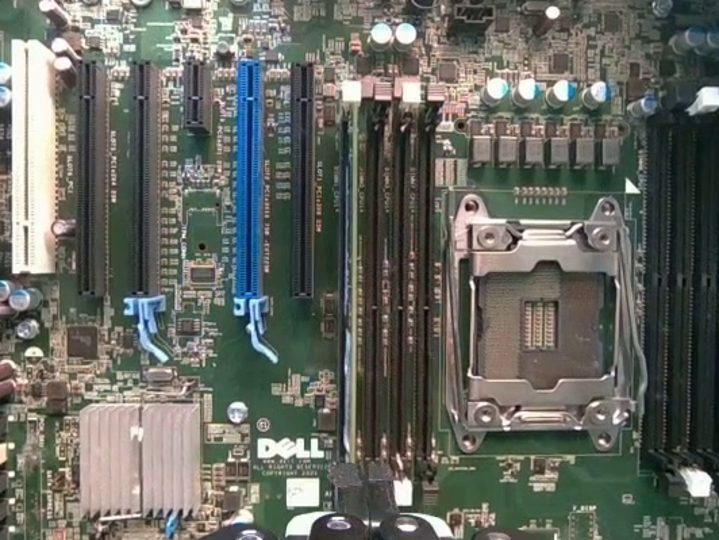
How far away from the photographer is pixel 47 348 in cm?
20.4

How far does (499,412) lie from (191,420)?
0.121m

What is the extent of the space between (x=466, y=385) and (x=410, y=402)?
0.024 m

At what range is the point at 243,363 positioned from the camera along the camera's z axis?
210 millimetres

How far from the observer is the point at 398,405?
0.696ft

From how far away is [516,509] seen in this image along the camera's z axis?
219 mm

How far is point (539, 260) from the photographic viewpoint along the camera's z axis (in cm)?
21.4

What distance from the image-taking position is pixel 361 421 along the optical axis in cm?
21.1

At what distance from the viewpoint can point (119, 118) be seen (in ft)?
0.673

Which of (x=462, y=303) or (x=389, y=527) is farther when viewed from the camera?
(x=462, y=303)

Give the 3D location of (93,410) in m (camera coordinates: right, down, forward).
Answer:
(-0.100, 0.053, 0.195)

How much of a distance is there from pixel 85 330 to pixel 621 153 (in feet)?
0.744

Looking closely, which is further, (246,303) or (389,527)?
(246,303)

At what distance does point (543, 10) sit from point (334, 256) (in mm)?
129

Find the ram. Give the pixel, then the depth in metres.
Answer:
(350, 283), 0.204 metres

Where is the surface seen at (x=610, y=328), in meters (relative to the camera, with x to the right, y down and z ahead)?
(0.101, 0.024, 0.219)

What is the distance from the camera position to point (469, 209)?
0.712 feet
